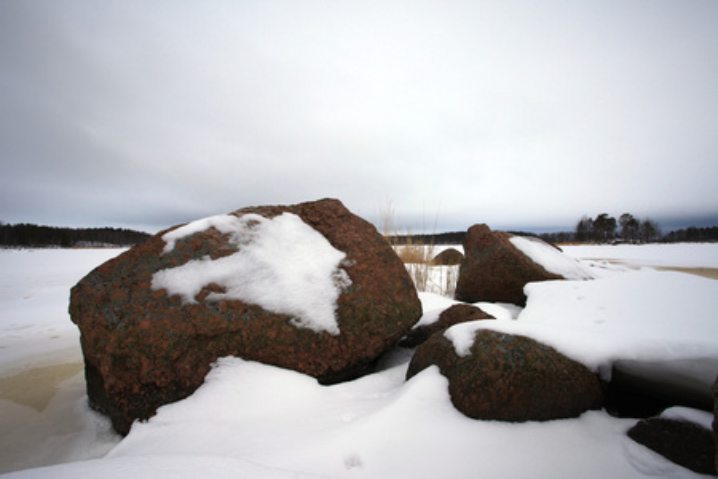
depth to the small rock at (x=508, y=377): 4.8 feet
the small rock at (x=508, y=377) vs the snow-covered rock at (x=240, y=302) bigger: the snow-covered rock
